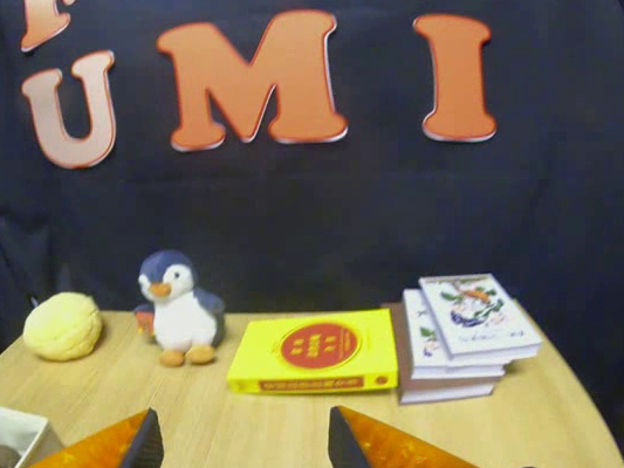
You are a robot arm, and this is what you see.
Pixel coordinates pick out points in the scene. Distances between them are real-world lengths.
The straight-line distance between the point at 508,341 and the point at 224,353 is forty-seven centimetres.
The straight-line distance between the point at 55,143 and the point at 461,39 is ninety-seven centimetres.
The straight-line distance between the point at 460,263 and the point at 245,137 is fifty-three centimetres.
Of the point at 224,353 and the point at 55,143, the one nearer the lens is the point at 224,353.
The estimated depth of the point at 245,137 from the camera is seventy-four centimetres.
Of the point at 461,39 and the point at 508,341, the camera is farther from the point at 461,39.
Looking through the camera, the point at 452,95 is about sixty-six centimetres away.
